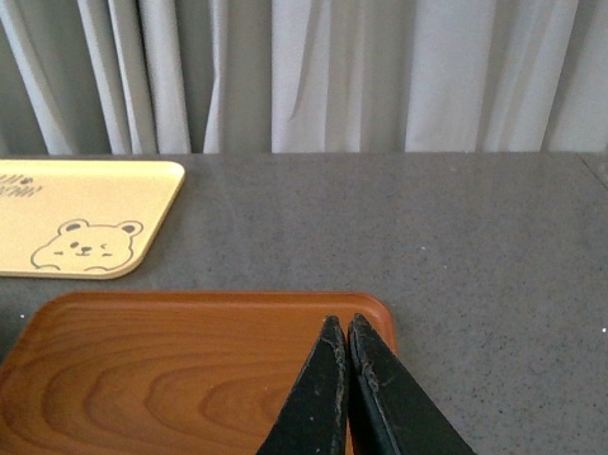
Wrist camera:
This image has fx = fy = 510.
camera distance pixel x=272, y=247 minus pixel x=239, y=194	-8 centimeters
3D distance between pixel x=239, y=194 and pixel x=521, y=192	34 centimeters
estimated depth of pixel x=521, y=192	60 centimeters
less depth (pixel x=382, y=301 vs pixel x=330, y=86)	pixel x=382, y=301
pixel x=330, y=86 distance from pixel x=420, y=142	15 centimeters
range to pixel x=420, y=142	67 centimeters
